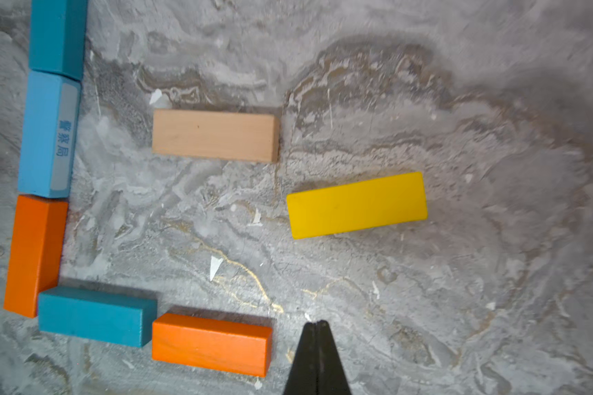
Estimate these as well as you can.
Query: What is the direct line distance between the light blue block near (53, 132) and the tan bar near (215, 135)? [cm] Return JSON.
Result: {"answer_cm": 12.9}
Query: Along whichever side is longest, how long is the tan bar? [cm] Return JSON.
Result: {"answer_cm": 9.3}
